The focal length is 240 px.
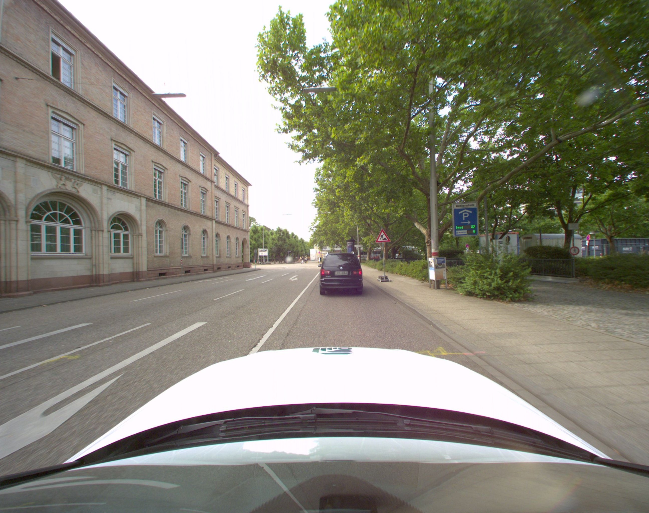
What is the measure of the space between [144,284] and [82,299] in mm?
5107

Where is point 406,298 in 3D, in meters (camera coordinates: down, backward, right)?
(1.43, -8.06, 2.58)

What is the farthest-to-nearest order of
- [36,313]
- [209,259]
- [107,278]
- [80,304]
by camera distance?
[209,259], [107,278], [80,304], [36,313]

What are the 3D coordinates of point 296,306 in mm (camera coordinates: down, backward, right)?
(1553, -7363, -998)

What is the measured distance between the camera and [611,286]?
9.27m

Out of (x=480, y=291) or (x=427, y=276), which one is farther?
(x=427, y=276)

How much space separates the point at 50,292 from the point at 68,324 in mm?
9119

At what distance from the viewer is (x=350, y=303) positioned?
7862 millimetres

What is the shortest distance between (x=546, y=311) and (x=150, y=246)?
71.2ft

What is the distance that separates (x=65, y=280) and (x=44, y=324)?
31.1 feet

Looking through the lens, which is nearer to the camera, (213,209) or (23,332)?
(23,332)

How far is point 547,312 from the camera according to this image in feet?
18.8

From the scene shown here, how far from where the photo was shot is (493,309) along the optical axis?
614cm

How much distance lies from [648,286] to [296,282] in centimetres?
1460

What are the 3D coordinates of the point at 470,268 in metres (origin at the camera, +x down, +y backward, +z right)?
(0.46, -8.30, 4.84)

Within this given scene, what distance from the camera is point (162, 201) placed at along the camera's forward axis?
19275mm

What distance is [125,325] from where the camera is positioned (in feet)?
18.1

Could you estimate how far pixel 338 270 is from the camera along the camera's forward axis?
355 inches

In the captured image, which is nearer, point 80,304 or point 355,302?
point 355,302

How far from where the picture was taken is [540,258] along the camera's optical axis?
1322 centimetres

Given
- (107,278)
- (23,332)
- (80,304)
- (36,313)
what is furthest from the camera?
(107,278)

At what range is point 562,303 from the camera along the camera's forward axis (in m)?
6.78

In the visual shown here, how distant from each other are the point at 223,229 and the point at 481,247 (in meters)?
28.8
